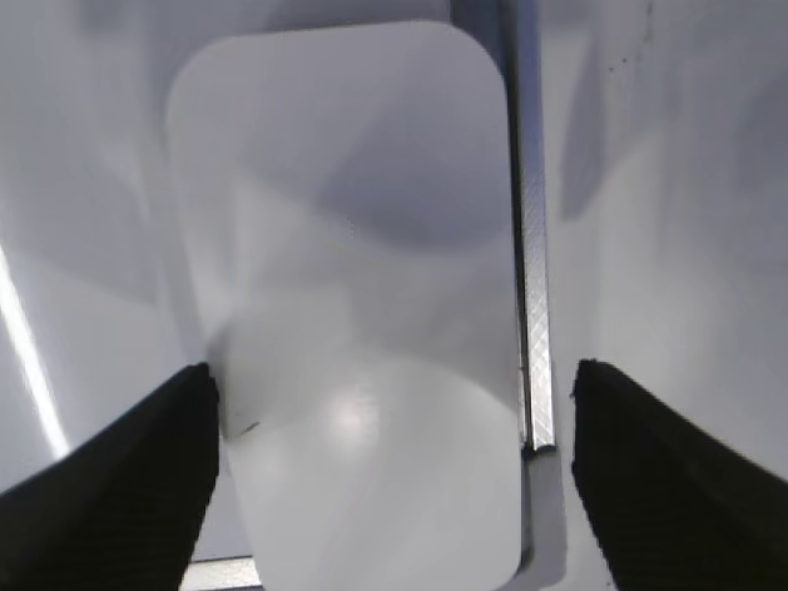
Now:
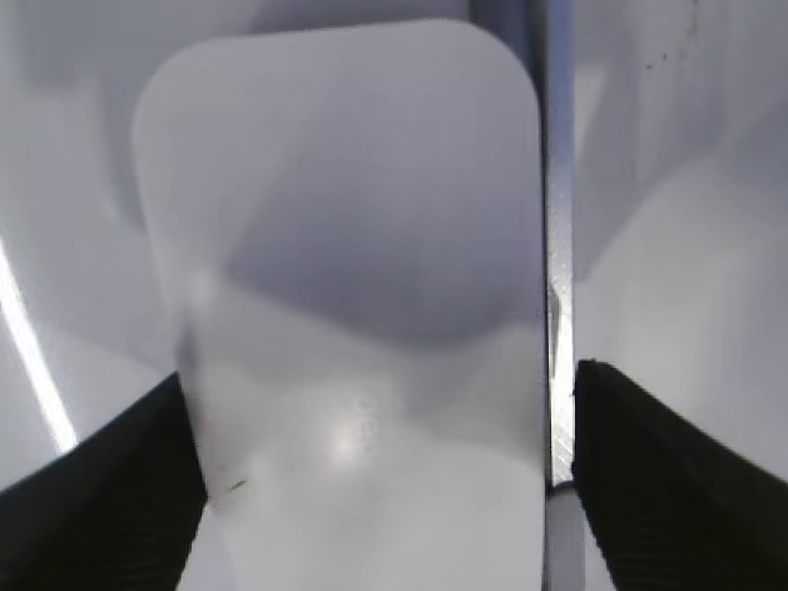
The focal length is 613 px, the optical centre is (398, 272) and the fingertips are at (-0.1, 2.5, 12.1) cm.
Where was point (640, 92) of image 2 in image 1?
[603, 90]
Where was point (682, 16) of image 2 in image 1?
[639, 26]
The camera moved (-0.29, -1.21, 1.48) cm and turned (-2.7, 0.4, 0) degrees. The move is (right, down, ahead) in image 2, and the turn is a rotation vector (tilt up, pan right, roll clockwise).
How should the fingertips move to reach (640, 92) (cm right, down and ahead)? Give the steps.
Match in image 1: (603, 90)
Lens distortion: small
Without the rotation = (603, 90) rotated by (2.7, -0.4, 0) degrees = (601, 59)
Shift in x = 601 − 640 = -39 px
Pixels from centre = 601 − 398 = 203 px
Depth = (focal length × move right − pixels from centre × move ahead) / shift = (613 × (-0.29) − 203 × 1.48) / (-39) = (-177.77 − 300.44) / (-39) = -478.21 / (-39) = 12.3 cm
Right of the camera = (x − centre x) × depth / focal length = (640 − 398) × 12.3 / 613 = 4.9 cm
Down from the camera = (y − centre y) × depth / focal length = (92 − 272) × 12.3 / 613 = -3.6 cm
Offset = (right, down, depth) − fingertips = (4.9, -3.6, 12.3) − (-0.1, 2.5, 12.1) = (5.0, -6.1, 0.2) cm
Between the fingers? no
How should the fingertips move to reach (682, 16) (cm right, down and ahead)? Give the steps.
Match in image 1: (639, 26)
Lens distortion: small
Without the rotation = (639, 26) rotated by (2.7, -0.4, 0) degrees = (639, -7)
Shift in x = 639 − 682 = -43 px
Pixels from centre = 639 − 398 = 241 px
Depth = (focal length × move right − pixels from centre × move ahead) / shift = (613 × (-0.29) − 241 × 1.48) / (-43) = (-177.77 − 356.68) / (-43) = -534.45 / (-43) = 12.4 cm
Right of the camera = (x − centre x) × depth / focal length = (682 − 398) × 12.4 / 613 = 5.7 cm
Down from the camera = (y − centre y) × depth / focal length = (16 − 272) × 12.4 / 613 = -5.2 cm
Offset = (right, down, depth) − fingertips = (5.7, -5.2, 12.4) − (-0.1, 2.5, 12.1) = (5.8, -7.7, 0.3) cm
Between the fingers? no
